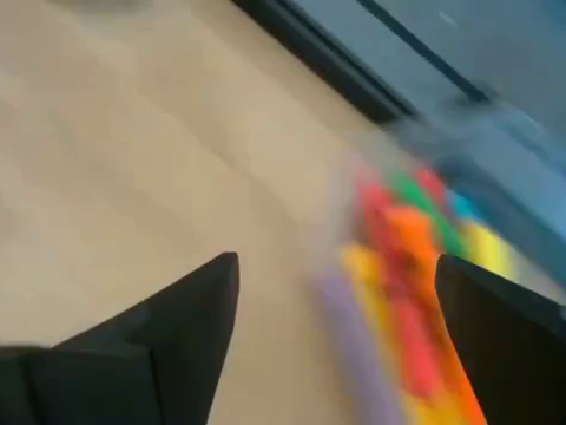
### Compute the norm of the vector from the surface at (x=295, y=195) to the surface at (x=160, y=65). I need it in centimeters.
12 centimeters

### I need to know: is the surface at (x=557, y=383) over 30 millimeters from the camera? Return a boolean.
true

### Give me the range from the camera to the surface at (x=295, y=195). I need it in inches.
10 inches

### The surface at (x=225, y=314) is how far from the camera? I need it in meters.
0.10 meters

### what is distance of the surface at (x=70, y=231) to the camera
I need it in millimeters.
199 millimeters

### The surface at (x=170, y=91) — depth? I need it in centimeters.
24 centimeters

